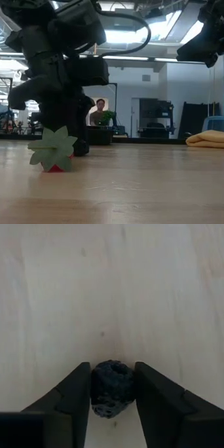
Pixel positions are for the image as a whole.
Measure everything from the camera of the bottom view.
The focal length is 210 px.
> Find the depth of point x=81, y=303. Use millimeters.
115
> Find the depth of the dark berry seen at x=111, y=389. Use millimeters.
95
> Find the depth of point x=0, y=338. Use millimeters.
109
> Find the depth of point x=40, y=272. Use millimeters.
115
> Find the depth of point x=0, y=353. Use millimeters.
108
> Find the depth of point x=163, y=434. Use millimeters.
72
